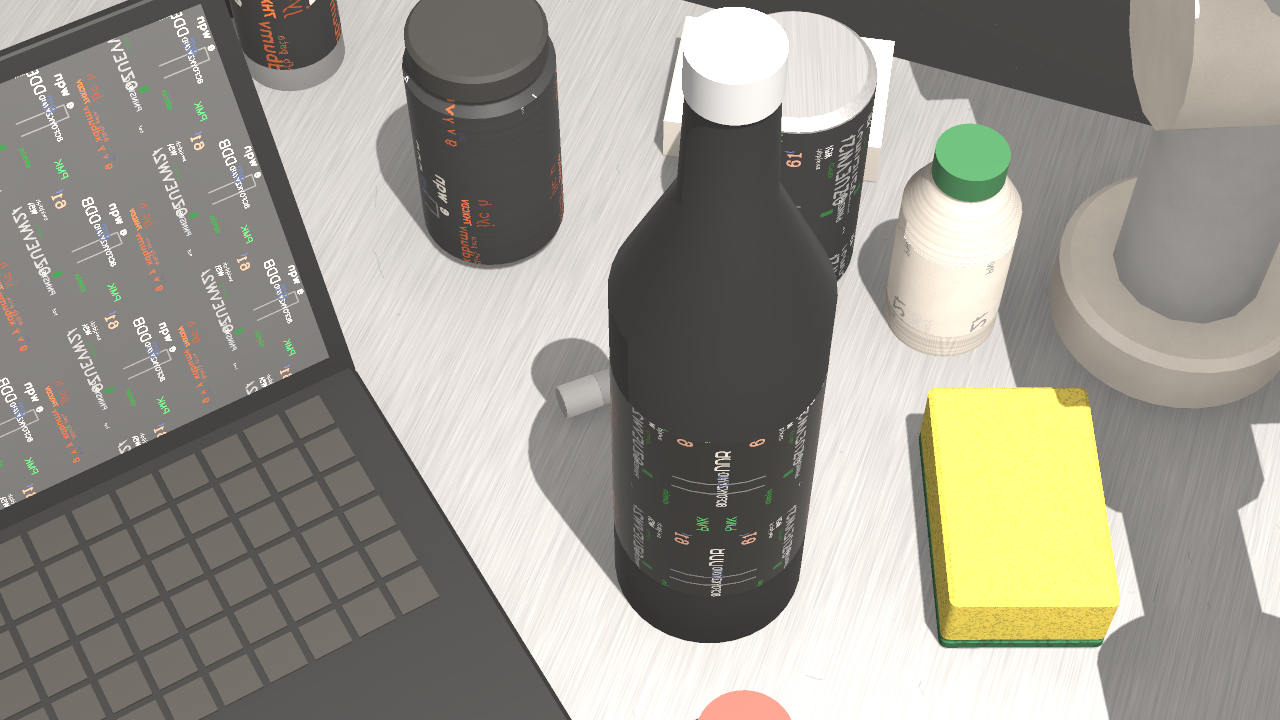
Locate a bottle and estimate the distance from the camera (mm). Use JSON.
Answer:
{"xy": [953, 244], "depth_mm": 799}

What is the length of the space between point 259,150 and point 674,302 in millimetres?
236

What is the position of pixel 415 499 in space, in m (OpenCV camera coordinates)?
(-0.092, 0.057, 0.807)

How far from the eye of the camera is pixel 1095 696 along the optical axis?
770 mm

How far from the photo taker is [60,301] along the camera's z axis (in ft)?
2.518

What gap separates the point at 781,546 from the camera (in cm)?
73.8

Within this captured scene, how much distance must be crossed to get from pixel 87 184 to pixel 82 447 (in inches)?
4.50

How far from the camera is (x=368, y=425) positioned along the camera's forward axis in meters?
0.828

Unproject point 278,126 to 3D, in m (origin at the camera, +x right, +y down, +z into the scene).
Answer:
(-0.172, -0.111, 0.937)

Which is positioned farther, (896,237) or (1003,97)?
(1003,97)

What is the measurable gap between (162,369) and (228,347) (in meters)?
0.028

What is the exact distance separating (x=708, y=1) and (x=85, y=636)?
0.754 m

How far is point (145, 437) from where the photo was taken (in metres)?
0.812

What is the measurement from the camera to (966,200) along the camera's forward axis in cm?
78.8

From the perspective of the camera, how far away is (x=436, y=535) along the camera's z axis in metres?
0.798

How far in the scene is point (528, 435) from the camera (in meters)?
0.839

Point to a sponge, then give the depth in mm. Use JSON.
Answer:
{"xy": [1016, 518], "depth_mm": 772}

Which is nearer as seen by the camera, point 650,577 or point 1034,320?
point 650,577

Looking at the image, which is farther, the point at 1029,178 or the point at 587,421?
the point at 1029,178
